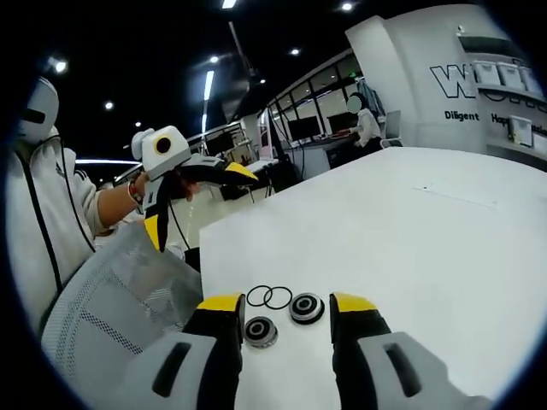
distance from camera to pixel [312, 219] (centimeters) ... 44
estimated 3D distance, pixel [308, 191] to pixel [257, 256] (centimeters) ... 35
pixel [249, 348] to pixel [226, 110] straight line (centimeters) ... 111
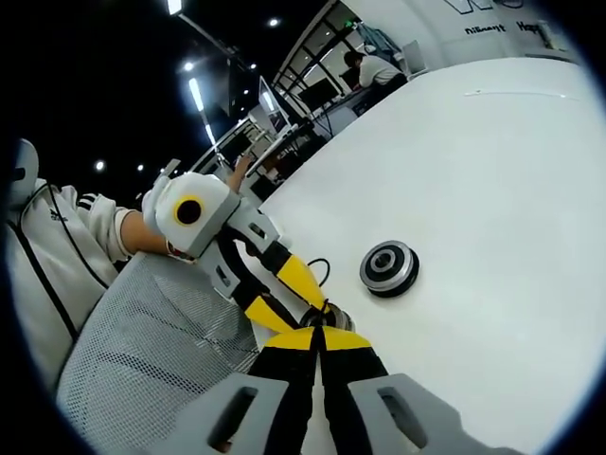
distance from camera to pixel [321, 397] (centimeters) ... 10
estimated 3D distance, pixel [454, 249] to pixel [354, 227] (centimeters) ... 12
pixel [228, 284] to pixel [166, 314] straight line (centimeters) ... 12
